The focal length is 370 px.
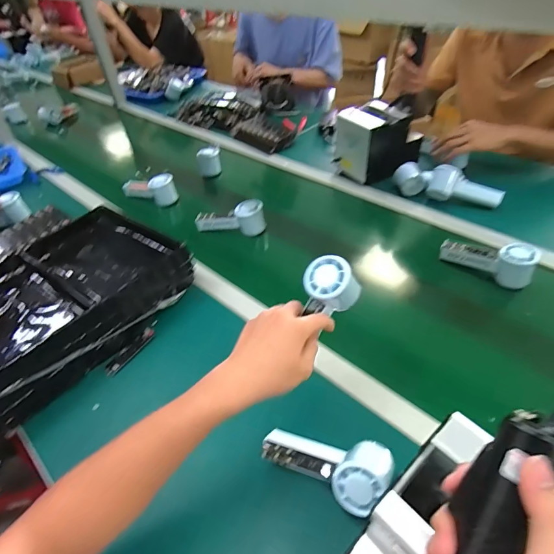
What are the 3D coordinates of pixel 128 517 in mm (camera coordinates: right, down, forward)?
(-139, 226, 349)

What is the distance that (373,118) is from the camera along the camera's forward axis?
0.863m

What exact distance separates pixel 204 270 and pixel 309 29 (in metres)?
1.105

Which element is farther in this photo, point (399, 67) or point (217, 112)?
point (217, 112)

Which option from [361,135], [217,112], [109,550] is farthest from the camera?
[217,112]

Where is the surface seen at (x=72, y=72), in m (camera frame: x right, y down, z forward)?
(-0.929, -0.929, 1.690)

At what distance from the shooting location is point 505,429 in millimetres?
237

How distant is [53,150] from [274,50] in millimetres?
954

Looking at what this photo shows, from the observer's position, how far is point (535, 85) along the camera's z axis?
0.927m

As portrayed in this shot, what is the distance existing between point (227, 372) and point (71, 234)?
561 mm

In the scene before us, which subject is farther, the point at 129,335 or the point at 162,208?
the point at 162,208

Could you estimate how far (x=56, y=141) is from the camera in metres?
1.457

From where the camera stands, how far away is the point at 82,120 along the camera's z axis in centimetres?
227.1

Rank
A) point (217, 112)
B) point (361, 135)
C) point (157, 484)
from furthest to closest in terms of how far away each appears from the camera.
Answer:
1. point (217, 112)
2. point (361, 135)
3. point (157, 484)

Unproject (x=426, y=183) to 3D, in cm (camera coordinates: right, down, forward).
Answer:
(33.9, -21.2, 84.3)

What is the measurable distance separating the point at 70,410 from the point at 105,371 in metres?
0.070

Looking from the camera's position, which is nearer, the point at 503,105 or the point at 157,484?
the point at 157,484

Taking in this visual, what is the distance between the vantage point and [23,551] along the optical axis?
30.4 centimetres

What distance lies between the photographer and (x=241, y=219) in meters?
0.808

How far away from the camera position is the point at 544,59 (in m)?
0.890

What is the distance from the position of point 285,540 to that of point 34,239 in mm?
709

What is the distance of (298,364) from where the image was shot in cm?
39.8

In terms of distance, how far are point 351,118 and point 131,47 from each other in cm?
132.9
